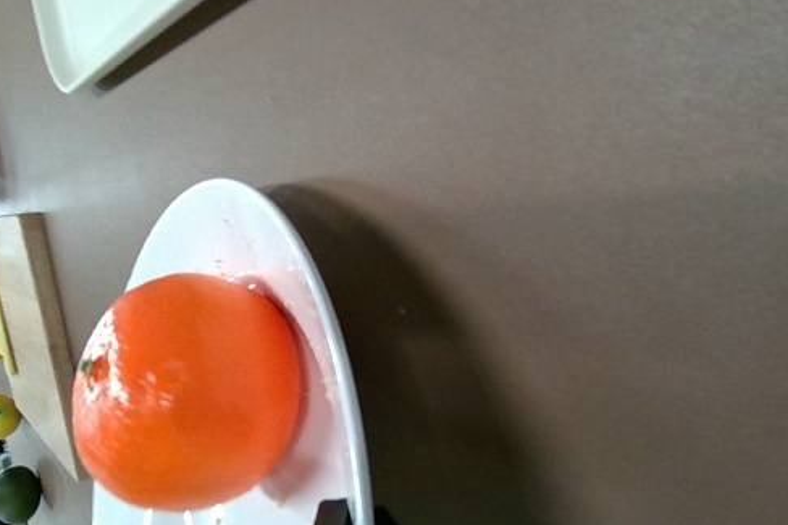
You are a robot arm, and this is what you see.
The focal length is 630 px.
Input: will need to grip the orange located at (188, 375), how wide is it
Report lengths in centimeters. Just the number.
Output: 6.9
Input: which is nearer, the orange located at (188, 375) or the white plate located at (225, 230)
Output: orange
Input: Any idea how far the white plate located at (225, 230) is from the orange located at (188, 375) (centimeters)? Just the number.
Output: 5.6
